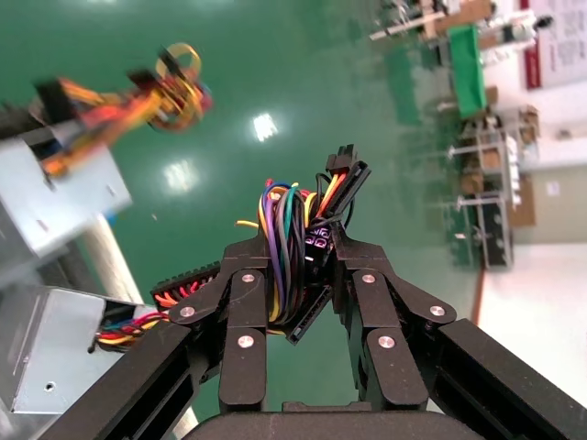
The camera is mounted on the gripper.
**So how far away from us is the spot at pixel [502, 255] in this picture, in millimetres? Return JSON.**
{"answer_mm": 5575}

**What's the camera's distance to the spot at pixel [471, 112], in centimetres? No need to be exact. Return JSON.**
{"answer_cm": 466}

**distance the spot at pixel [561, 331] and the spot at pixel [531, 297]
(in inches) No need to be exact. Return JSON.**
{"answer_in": 22}

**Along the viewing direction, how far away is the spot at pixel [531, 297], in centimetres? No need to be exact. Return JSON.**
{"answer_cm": 513}

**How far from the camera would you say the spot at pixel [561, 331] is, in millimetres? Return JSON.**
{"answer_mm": 4649}

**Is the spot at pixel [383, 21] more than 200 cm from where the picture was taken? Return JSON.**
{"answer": true}

